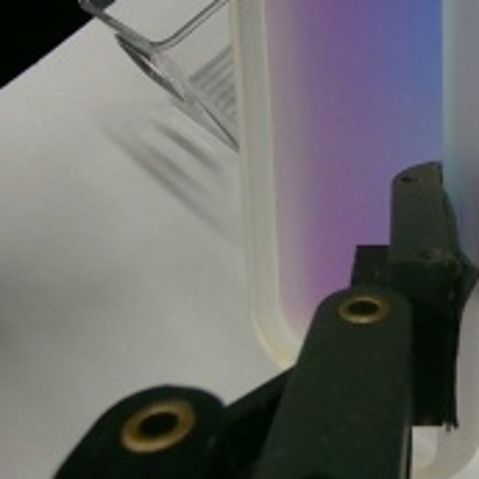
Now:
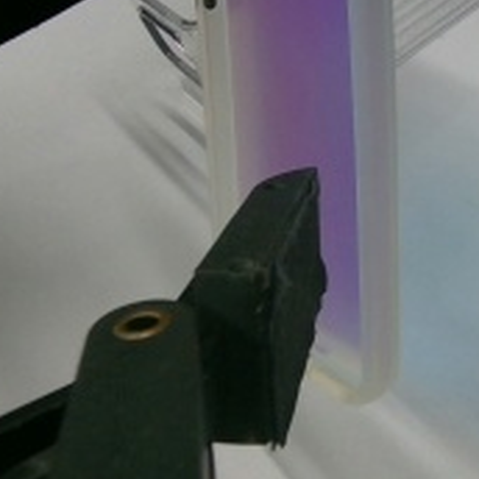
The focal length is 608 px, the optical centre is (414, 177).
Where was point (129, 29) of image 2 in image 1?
[111, 56]
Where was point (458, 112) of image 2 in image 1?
hidden
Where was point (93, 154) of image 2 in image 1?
[98, 178]
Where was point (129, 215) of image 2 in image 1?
[136, 230]
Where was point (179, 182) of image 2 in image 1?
[177, 194]
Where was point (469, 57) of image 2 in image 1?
hidden
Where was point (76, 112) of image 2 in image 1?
[79, 141]
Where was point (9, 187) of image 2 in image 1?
[28, 219]
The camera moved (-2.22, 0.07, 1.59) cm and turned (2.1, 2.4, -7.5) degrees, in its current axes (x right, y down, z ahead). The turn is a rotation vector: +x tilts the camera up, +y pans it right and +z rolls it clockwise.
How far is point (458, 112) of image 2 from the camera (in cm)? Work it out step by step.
Match in image 1: hidden, so can't triangulate
Estimated depth ≈ 27.0 cm
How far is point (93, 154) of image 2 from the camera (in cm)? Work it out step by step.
Match in image 1: (98, 178)
Lens distortion: small
Without the rotation = (98, 178) rotated by (-2.1, -2.4, 7.5) degrees = (66, 157)
Shift in x = 66 − 93 = -27 px
Pixels from centre = 66 − 414 = -348 px
Depth = (focal length × move right − pixels from centre × move ahead) / shift = (608 × (-2.22) − (-348) × 1.59) / (-27) = (-1349.76 − (-553.32)) / (-27) = -796.44 / (-27) = 29.5 cm
